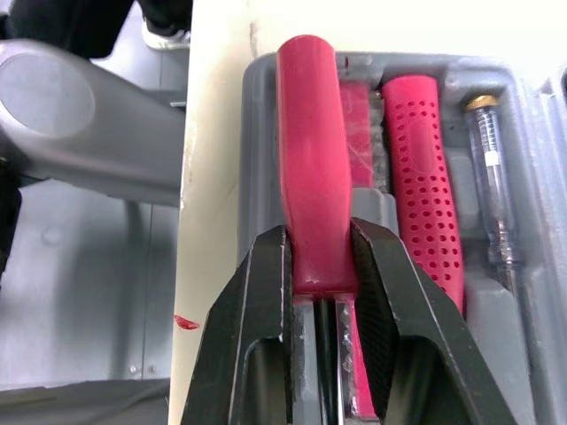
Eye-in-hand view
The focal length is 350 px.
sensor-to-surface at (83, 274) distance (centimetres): 87
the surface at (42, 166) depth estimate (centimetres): 23
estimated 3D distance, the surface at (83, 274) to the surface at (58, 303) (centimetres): 9
